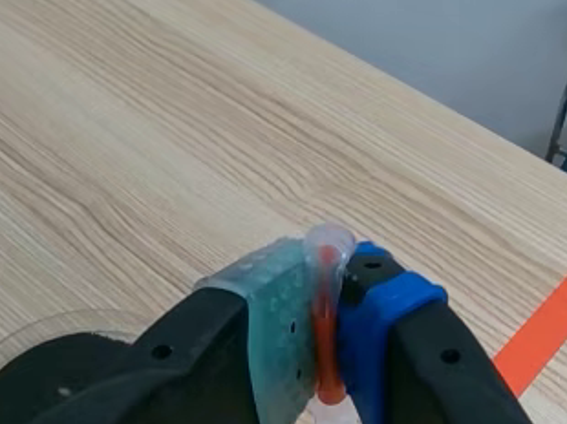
How much distance lies between the surface at (416, 335) and the surface at (101, 172), point to point?
1. 32 centimeters 2. 304 centimeters 3. 144 centimeters 4. 68 centimeters
Answer: 1
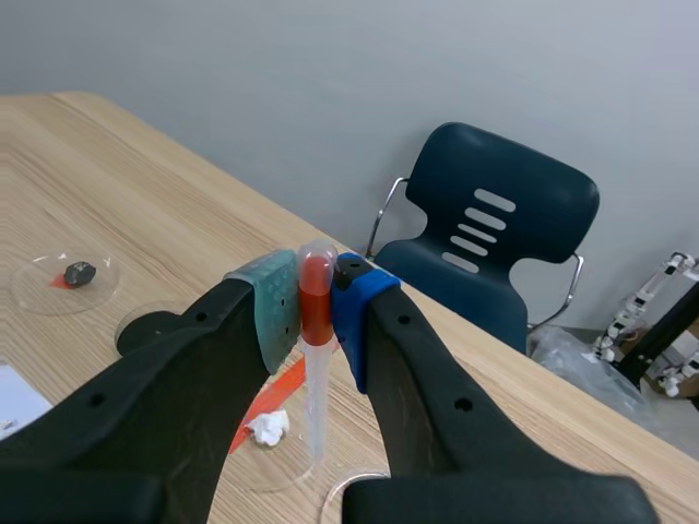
How much distance lies between the surface at (596, 192) and the surface at (263, 186), point to point?
1. 85 centimeters 2. 51 centimeters
Answer: 1
